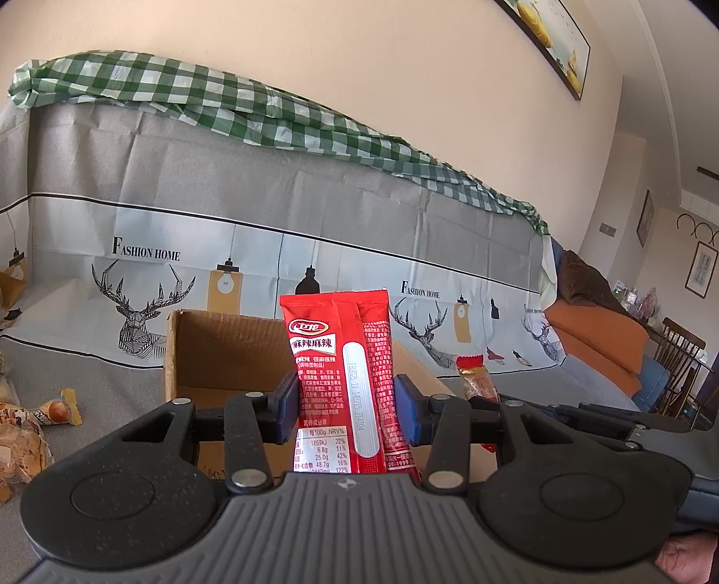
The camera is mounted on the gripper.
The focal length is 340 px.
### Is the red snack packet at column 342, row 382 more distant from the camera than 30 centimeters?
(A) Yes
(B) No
(B) No

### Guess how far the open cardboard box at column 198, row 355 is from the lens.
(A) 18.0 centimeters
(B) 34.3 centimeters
(B) 34.3 centimeters

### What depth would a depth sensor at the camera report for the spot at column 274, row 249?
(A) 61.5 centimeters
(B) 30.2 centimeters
(A) 61.5 centimeters

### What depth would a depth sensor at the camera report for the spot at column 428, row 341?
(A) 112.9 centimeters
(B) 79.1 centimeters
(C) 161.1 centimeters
(B) 79.1 centimeters

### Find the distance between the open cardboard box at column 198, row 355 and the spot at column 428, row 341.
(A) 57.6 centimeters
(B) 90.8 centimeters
(A) 57.6 centimeters

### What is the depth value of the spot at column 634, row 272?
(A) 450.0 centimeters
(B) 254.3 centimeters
(B) 254.3 centimeters

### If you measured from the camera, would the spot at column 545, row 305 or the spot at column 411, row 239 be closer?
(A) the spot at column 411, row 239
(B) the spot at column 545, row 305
(A) the spot at column 411, row 239

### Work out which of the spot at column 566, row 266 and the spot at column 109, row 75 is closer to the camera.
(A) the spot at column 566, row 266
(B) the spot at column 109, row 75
(B) the spot at column 109, row 75

